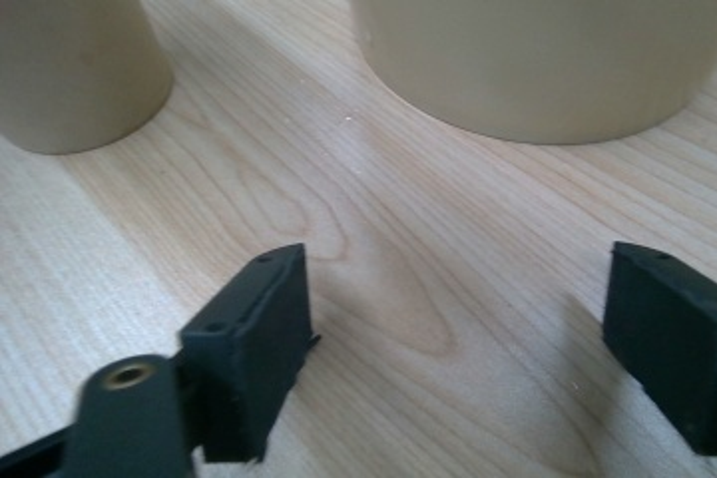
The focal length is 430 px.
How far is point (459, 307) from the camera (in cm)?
10.8
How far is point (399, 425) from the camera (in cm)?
9.4
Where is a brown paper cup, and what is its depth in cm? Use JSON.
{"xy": [528, 70], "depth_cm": 11.4}
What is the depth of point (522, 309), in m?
0.108
